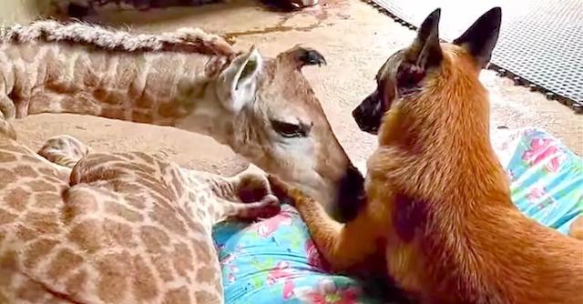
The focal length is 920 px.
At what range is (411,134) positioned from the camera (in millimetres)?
1953

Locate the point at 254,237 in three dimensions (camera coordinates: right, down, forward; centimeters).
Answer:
(-9, 21, 229)

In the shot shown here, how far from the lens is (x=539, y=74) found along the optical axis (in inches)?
131

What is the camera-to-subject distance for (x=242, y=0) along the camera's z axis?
4059 mm

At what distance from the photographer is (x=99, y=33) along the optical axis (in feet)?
7.39

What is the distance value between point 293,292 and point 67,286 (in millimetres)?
556

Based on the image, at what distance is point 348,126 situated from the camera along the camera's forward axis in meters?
3.02

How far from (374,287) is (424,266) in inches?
9.9

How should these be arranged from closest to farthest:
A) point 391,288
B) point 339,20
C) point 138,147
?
point 391,288 → point 138,147 → point 339,20

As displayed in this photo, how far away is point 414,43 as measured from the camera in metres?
1.98

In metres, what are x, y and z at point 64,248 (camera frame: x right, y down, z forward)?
(-0.42, 0.18, 1.70)

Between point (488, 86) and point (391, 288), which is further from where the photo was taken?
point (488, 86)

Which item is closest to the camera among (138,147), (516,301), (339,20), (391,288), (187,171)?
(516,301)

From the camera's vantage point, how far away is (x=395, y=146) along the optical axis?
1990 mm

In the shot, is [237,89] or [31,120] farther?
[31,120]

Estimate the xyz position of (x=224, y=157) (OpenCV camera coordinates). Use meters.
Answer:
(-0.21, 0.02, 2.88)

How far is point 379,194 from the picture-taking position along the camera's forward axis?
1.99 m

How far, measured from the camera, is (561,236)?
6.03ft

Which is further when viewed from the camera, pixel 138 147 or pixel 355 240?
pixel 138 147

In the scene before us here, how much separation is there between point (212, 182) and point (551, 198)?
34.6 inches

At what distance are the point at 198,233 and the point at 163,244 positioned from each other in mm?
133

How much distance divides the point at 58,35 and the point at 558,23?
7.45 feet

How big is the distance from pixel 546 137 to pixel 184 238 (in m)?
1.17
